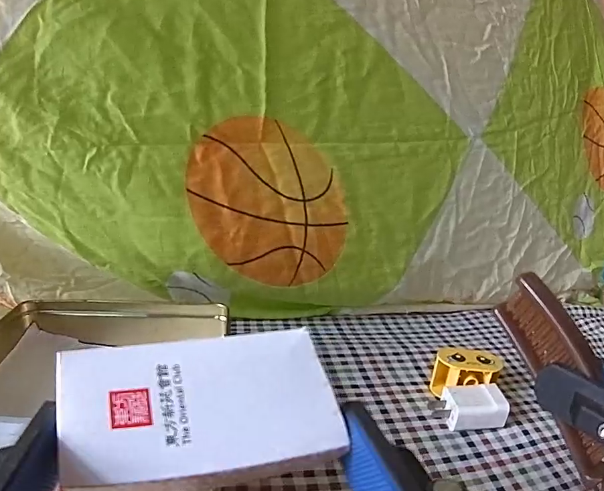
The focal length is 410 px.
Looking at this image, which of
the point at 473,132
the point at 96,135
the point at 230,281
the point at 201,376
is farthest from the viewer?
the point at 473,132

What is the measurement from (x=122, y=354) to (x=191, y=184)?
267 mm

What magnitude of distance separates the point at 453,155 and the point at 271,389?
1.292ft

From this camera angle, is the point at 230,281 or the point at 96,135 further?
the point at 230,281

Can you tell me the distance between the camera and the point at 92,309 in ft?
1.095

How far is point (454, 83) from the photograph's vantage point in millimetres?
412

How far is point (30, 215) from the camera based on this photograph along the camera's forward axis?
1.061 feet

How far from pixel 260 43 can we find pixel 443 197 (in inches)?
9.71

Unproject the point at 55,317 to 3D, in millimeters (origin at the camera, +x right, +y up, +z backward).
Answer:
(-228, -64, -326)

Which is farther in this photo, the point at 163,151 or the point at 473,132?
the point at 473,132

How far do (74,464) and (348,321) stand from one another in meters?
0.390

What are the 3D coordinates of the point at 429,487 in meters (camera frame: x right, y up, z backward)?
(0.031, -0.051, -0.077)

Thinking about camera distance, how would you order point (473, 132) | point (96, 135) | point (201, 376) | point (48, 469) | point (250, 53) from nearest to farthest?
point (48, 469) → point (201, 376) → point (96, 135) → point (250, 53) → point (473, 132)

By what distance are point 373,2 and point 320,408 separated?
1.316 ft

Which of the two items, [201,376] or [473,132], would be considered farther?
[473,132]

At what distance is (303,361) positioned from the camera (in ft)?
0.383

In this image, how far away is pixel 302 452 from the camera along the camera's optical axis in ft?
0.315

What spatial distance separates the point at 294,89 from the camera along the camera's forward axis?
36.0 centimetres

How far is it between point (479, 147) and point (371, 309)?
22.8cm

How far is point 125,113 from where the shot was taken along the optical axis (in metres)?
0.319

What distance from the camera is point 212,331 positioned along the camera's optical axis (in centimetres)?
34.3

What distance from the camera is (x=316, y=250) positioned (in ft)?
1.305

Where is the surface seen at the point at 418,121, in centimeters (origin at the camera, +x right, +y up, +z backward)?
(12.7, 13.0, -40.7)
